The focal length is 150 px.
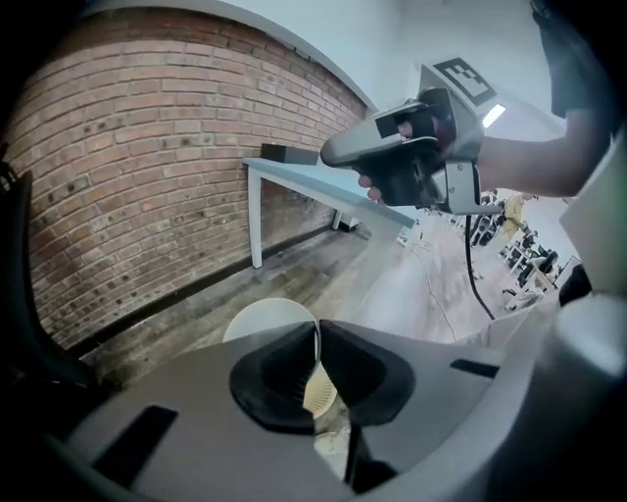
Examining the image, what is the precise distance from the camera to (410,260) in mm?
1699

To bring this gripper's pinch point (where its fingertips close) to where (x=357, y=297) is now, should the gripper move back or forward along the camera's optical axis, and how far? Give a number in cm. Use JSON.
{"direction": "forward", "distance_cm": 46.2}

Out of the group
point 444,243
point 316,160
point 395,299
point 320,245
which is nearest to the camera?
point 316,160

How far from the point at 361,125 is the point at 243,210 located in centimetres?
88.1

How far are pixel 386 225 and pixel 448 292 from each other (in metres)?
1.699

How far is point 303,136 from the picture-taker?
0.869m

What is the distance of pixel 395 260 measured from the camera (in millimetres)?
1627

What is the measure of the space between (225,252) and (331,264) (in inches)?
34.15

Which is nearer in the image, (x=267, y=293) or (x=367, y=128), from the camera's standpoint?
(x=367, y=128)

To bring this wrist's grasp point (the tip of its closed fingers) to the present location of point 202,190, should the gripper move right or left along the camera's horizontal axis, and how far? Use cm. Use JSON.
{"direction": "left", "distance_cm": 55.8}

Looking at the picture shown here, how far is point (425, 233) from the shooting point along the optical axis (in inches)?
106.39

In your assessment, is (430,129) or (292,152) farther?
(292,152)

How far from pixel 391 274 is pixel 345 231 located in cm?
80.5

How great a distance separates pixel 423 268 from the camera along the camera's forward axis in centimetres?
161.0

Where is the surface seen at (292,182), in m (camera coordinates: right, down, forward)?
(-0.089, -0.248, 0.531)

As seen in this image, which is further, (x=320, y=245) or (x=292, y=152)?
(x=320, y=245)

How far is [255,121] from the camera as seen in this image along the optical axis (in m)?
0.592

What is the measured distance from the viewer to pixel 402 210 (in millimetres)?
345

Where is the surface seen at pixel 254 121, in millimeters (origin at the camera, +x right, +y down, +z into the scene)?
(-315, -652, 588)

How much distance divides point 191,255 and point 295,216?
0.830 meters

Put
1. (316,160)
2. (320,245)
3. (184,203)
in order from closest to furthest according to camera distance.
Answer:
1. (184,203)
2. (316,160)
3. (320,245)

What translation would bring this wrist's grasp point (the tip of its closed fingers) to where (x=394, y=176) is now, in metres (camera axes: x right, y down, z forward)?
(0.077, -0.131, 0.031)

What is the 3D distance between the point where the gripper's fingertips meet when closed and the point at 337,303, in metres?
0.957

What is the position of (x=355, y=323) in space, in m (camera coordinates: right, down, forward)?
(0.259, 0.494, 0.901)

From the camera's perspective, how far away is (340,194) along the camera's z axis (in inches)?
16.16

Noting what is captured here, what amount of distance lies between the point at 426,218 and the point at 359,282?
4.924 m

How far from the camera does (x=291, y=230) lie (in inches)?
51.38
